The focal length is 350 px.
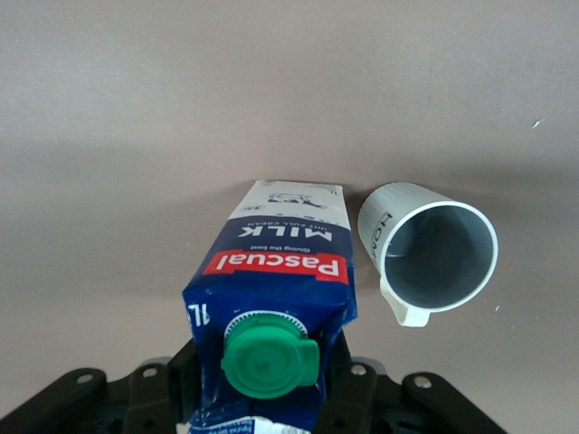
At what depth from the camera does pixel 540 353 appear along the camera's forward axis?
0.38m

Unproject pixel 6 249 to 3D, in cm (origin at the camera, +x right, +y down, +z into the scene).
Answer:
(-27.4, 2.7, 33.3)

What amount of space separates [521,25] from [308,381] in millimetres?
332

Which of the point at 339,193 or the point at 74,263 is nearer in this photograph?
the point at 339,193

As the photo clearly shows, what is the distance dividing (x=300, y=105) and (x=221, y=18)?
0.309 feet

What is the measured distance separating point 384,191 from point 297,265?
191mm

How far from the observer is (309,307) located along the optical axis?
0.374ft

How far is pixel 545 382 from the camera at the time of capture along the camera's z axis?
386 millimetres

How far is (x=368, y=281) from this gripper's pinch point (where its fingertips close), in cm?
20.4

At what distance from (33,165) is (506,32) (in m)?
0.43

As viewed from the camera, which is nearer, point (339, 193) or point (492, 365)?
point (339, 193)

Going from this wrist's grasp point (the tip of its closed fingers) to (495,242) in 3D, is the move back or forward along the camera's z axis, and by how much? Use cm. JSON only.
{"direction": "forward", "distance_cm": 6.9}

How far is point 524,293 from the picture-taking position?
1.167 feet

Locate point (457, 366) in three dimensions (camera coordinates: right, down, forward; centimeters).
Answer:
(17.9, 15.9, 37.8)

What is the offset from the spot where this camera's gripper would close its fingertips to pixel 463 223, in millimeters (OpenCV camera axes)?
(140, -60, 100)

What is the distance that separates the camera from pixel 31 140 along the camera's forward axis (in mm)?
307

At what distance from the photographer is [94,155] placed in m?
0.31

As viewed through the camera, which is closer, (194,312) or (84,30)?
(194,312)

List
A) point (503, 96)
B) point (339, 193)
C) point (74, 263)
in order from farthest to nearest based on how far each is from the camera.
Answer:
point (74, 263) → point (503, 96) → point (339, 193)

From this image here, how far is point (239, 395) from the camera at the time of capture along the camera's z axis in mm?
125

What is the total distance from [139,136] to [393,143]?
226 millimetres

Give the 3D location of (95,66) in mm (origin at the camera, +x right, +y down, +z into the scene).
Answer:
(-165, -130, 292)

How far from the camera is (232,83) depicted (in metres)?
0.30

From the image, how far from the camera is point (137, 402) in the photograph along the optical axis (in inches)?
3.77

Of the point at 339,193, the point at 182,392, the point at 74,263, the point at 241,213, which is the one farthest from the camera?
the point at 74,263

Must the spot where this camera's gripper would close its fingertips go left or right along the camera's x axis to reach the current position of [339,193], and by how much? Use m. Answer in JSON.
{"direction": "right", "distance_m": 0.048}

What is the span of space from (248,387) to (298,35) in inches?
10.68
